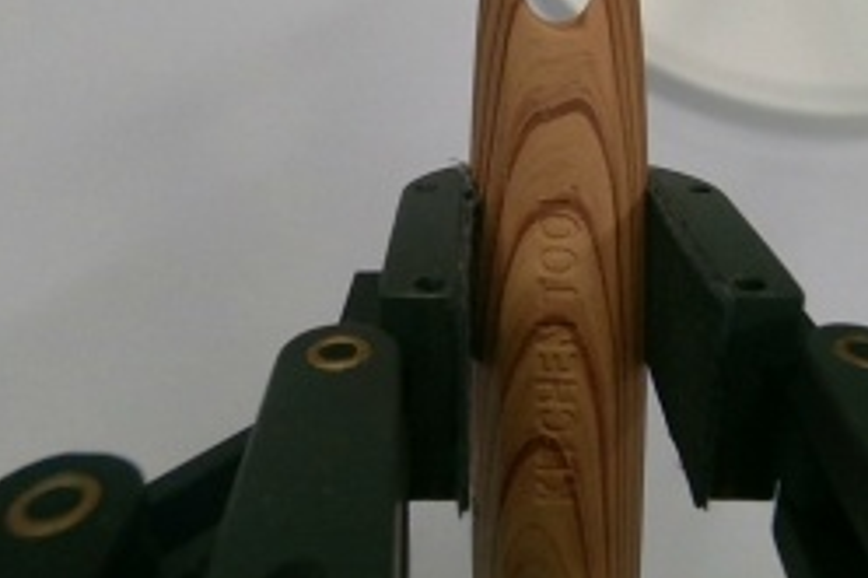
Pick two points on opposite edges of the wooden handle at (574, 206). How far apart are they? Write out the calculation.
Real size ≈ 2.1 cm
Endpoints: (481, 206), (645, 206)
Apparent size = 645 − 481 = 164 px
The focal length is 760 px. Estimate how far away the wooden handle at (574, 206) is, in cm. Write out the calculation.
Distance = focal length × real size / apparent size = 760 × 2.1 / 164 = 9.7 cm
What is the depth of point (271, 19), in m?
0.253
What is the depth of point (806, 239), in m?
0.221
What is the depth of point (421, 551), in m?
0.179
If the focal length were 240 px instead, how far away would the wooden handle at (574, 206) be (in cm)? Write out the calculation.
Distance = focal length × real size / apparent size = 240 × 2.1 / 164 = 3.1 cm
